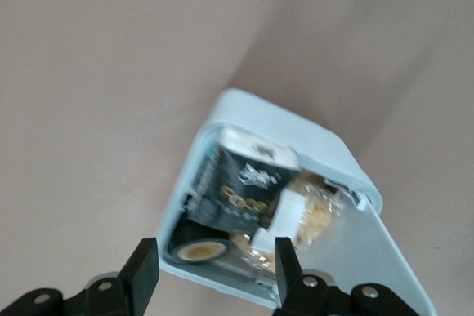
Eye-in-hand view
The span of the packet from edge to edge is 5.8 cm.
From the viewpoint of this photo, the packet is 20.6 cm away.
